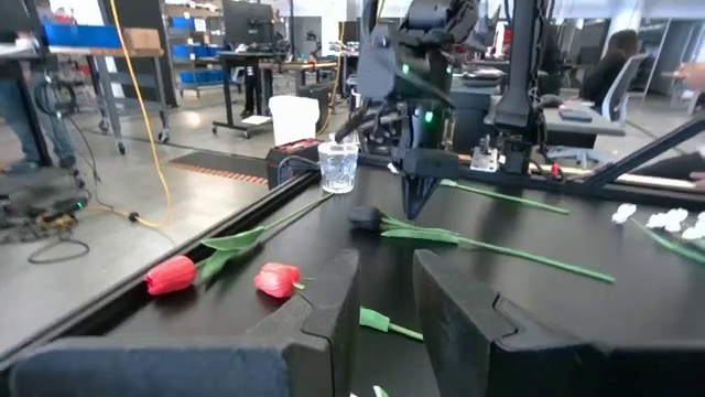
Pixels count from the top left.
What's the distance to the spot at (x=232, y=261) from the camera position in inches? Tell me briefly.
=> 16.6 inches from the camera.
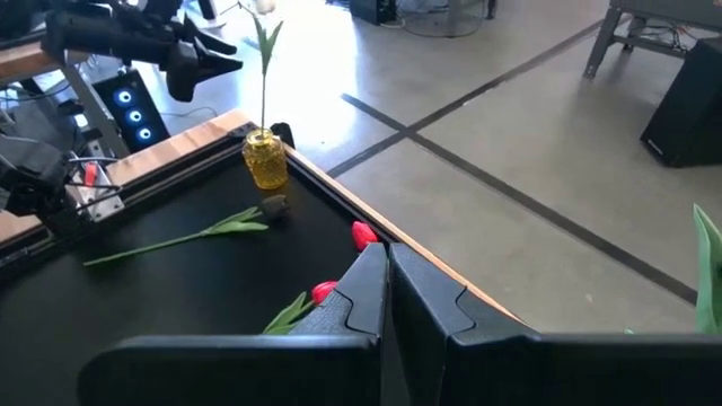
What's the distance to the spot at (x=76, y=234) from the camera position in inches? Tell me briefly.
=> 24.1 inches from the camera.
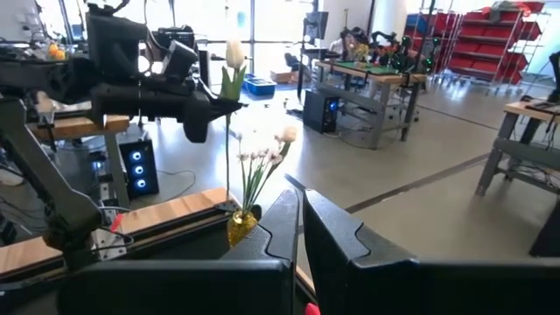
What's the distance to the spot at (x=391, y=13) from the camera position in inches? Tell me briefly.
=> 160.5 inches from the camera.
